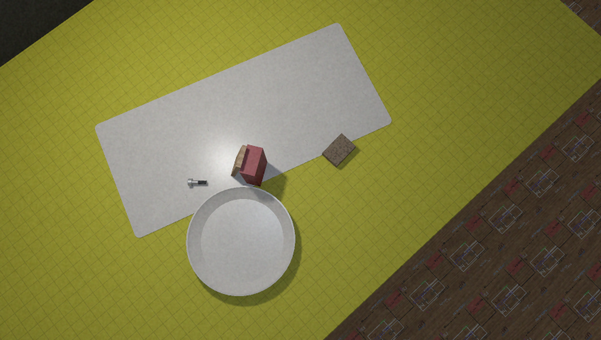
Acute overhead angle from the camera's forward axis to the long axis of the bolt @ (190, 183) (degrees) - 89 deg
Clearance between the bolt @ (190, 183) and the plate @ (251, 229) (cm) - 4.1cm
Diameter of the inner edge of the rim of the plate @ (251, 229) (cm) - 23.8cm
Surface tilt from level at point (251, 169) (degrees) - 0 deg
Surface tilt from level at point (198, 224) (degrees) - 44 deg
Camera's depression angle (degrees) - 78 deg
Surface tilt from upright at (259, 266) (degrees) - 90 deg
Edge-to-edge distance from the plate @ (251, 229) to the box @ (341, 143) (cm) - 15.4cm
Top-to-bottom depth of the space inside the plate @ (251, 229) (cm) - 2.5cm
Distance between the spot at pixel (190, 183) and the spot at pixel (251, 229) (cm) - 18.0cm
